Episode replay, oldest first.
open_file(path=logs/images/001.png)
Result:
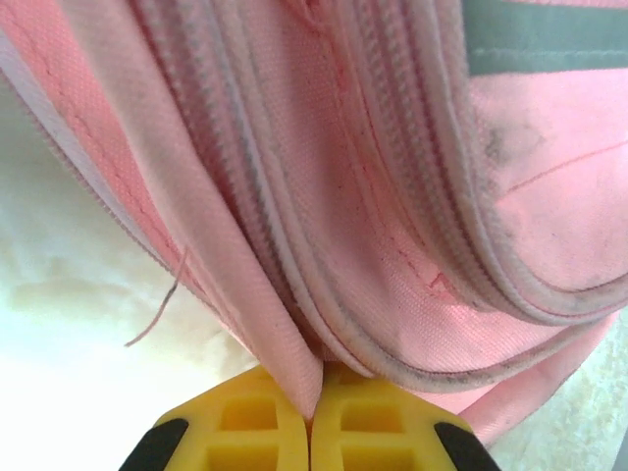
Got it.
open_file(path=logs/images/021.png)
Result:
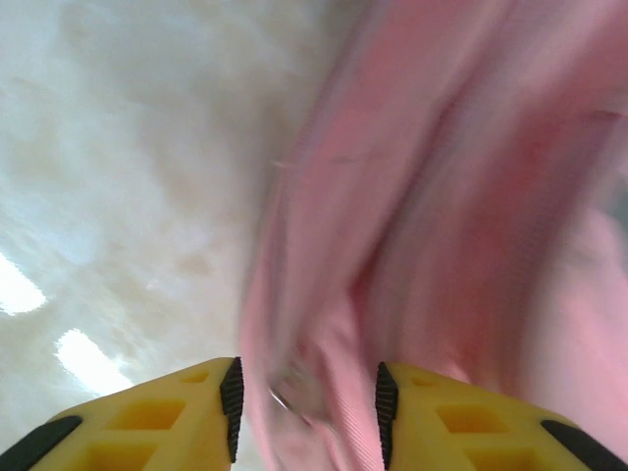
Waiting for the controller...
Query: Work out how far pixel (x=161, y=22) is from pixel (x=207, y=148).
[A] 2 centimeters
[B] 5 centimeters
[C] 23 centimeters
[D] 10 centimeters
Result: B
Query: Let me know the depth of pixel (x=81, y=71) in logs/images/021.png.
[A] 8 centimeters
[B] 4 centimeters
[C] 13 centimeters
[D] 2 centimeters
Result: C
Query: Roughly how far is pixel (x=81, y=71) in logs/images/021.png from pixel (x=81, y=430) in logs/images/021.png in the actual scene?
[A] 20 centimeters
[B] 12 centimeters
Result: B
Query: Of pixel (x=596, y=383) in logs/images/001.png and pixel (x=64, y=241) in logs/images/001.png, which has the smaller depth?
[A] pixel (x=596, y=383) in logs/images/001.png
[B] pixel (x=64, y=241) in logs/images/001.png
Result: B
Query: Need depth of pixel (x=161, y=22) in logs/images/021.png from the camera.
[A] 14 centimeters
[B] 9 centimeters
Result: A
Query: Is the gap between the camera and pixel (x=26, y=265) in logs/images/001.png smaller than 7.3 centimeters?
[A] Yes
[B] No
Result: B
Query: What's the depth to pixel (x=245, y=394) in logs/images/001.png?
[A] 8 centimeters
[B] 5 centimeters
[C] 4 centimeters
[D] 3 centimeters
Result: A
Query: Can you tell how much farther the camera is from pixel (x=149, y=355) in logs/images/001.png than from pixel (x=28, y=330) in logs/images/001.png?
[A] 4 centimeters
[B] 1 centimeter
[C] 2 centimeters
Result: C
